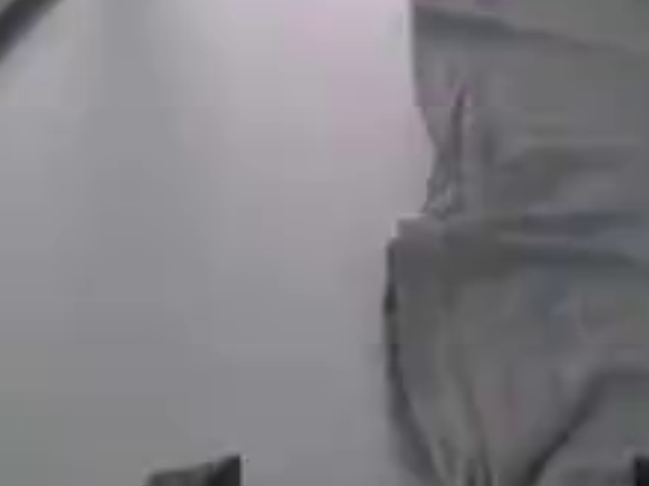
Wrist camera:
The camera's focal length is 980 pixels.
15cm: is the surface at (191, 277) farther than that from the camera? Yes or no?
yes
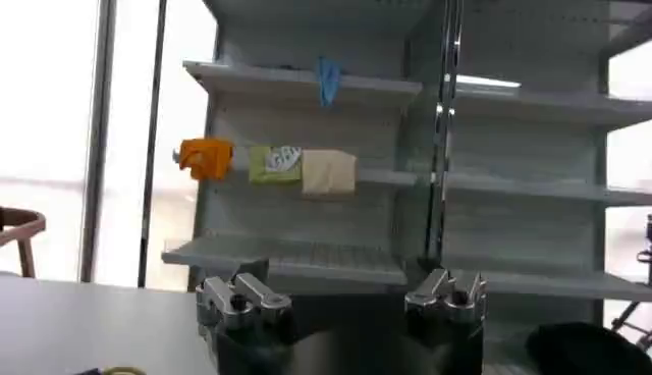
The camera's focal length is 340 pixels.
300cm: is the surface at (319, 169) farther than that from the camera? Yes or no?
no
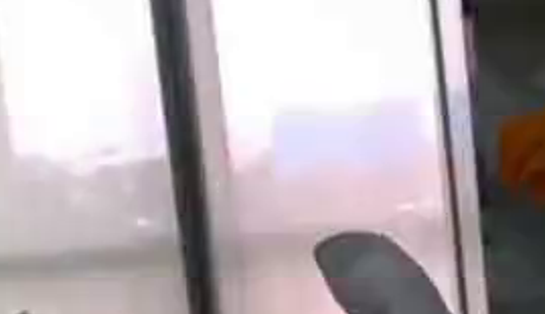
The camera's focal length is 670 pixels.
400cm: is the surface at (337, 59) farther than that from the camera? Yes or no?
no
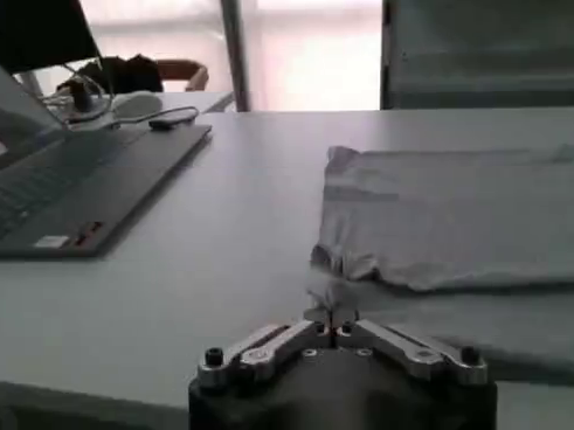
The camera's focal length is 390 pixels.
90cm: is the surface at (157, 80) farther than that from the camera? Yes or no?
yes
